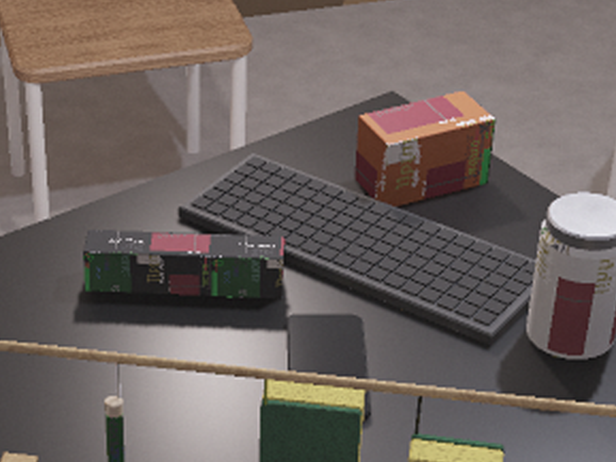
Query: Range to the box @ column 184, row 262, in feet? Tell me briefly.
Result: I'd say 5.2 ft.
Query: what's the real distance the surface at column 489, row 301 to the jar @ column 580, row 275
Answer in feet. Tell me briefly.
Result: Straight line: 0.4 ft.
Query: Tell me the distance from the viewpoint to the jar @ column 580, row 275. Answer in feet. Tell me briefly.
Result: Somewhere near 4.9 ft.
